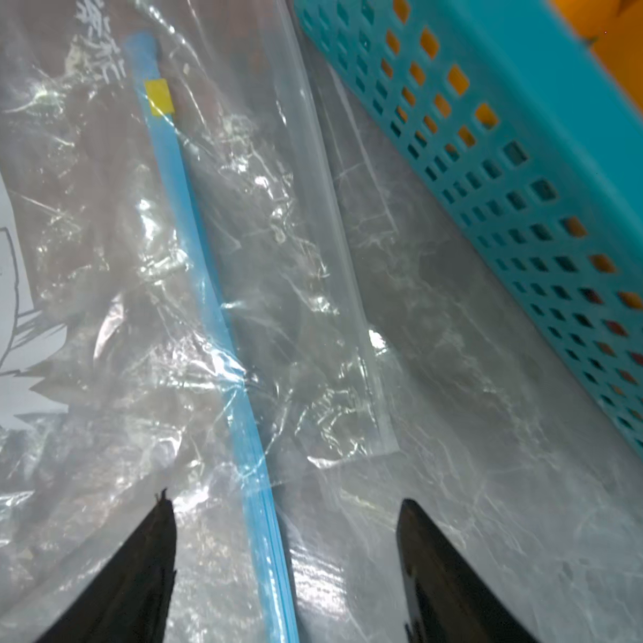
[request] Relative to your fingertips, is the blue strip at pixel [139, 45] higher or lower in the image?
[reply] The blue strip at pixel [139, 45] is higher in the image.
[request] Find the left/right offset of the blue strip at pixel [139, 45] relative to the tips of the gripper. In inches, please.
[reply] Maybe 2.6in to the left.
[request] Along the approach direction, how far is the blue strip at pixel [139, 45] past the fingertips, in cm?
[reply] Still 12.4cm.
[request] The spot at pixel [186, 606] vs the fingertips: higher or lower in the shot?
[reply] In the shot, the spot at pixel [186, 606] appears lower than the fingertips.
